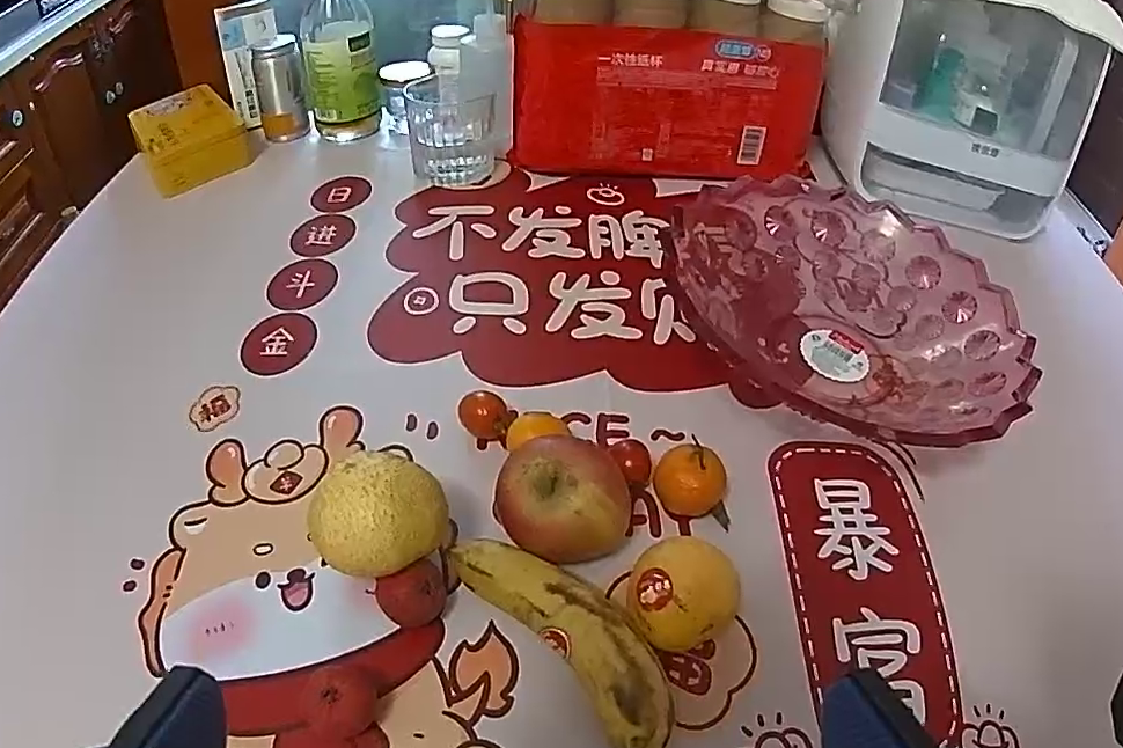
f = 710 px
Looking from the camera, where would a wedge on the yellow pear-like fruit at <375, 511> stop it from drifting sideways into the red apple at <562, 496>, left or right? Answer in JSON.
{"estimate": "right"}
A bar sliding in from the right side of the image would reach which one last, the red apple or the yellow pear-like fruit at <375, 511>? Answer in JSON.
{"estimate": "the yellow pear-like fruit"}
